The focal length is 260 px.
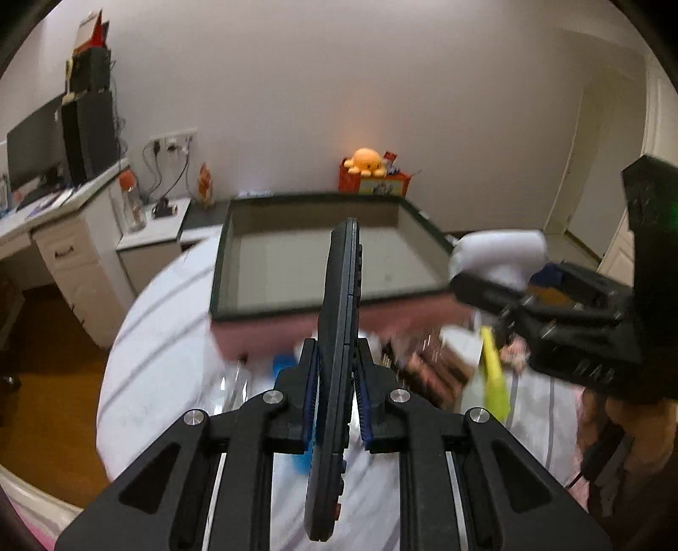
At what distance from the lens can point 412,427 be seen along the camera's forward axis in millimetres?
64

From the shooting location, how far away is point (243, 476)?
0.045 metres

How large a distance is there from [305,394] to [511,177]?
7.892ft

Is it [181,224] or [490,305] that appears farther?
[181,224]

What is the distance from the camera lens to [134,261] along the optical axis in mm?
843

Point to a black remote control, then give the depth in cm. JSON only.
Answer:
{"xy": [339, 322], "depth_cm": 10.0}

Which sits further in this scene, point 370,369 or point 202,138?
point 202,138

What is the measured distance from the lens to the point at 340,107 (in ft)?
3.551

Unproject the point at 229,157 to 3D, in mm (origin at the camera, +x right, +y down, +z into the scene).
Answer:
(-489, -575, 1079)

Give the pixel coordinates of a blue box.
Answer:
[284, 365]

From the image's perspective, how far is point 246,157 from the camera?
1.110 meters

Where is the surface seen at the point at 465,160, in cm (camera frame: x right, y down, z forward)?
(91.1, -81.4, 148.9)

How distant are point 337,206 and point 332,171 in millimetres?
1013

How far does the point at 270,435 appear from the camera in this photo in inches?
2.50

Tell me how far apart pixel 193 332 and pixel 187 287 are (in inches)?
2.89

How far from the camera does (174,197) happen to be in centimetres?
109.2

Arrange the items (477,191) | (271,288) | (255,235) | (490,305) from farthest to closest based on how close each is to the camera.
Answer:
(477,191), (255,235), (271,288), (490,305)

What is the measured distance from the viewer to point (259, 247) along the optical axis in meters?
0.351

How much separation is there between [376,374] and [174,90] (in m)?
1.312
